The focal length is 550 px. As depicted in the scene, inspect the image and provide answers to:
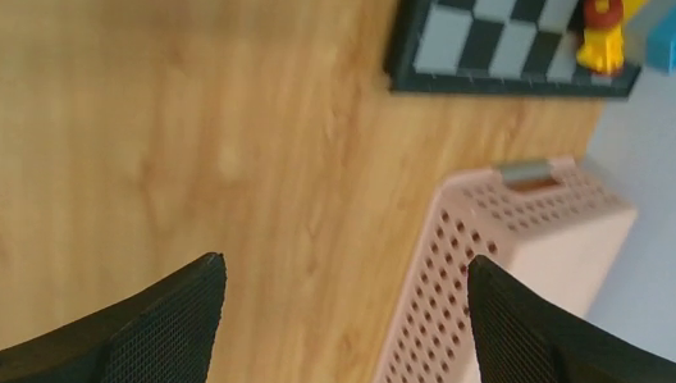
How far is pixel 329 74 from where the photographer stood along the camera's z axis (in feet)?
1.02

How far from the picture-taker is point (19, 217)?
0.25 meters

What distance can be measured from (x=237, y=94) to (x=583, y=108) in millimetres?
366

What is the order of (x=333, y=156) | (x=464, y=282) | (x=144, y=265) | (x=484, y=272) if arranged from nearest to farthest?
(x=484, y=272)
(x=144, y=265)
(x=333, y=156)
(x=464, y=282)

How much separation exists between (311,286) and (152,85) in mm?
193

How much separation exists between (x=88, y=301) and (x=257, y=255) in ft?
0.32

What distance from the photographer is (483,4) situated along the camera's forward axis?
0.33m

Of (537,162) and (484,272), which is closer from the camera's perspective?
(484,272)

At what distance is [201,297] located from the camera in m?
0.13

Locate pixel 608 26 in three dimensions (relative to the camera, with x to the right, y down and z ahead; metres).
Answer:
(0.192, -0.117, 0.380)

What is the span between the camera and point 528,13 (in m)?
0.36

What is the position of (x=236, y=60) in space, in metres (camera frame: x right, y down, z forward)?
(-0.049, -0.064, 0.273)

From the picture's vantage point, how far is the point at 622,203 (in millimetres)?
491

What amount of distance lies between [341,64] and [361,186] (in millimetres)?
92

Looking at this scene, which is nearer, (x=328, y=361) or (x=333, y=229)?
(x=333, y=229)

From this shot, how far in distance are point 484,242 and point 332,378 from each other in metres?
0.18

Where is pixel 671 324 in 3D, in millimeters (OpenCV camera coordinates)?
(323, 129, 513)

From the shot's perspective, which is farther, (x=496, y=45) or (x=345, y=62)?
(x=496, y=45)

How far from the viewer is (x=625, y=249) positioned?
1.772 feet

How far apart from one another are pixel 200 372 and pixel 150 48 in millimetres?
164

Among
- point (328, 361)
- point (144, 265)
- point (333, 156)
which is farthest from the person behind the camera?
point (328, 361)

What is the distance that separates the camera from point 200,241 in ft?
1.02

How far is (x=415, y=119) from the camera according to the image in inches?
14.69
